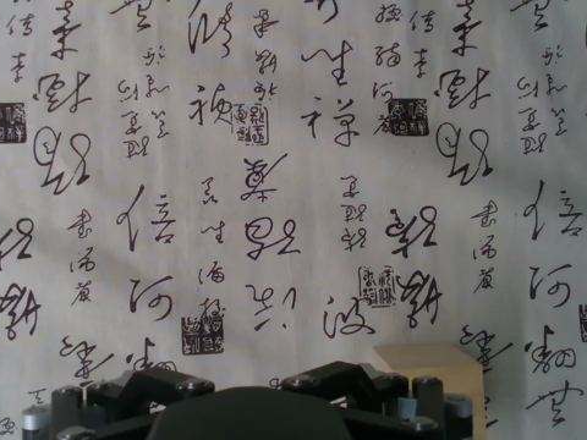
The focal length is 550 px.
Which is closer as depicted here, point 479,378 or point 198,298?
point 479,378

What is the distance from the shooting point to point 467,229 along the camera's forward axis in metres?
0.436

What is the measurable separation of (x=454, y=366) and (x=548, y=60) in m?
0.246

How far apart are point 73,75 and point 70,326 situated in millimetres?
192

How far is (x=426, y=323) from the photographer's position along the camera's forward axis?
43.5cm

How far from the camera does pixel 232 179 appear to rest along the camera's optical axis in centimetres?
42.3

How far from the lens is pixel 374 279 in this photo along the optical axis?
1.417 feet

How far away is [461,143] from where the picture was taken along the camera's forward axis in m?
0.435

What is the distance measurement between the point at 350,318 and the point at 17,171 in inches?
10.94

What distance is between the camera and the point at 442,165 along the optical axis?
43.2 cm

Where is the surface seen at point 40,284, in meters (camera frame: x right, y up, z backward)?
(-0.190, -0.048, -0.407)

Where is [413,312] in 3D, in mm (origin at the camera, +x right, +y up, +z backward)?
(93, -71, -435)

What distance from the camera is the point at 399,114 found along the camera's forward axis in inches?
16.98

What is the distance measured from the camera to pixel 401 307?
0.434 metres

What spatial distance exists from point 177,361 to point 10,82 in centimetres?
24.7

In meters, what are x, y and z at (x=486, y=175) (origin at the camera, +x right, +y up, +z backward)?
(0.147, 0.034, -0.435)

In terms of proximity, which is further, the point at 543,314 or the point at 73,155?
the point at 543,314

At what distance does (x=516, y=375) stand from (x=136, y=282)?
11.88 inches

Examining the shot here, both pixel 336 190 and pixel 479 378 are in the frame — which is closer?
pixel 479 378

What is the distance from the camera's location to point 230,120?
1.367 feet

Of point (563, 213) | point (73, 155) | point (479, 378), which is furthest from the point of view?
point (563, 213)

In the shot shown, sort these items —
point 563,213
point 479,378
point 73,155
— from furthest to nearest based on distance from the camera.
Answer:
1. point 563,213
2. point 73,155
3. point 479,378

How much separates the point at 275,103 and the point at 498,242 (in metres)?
0.202
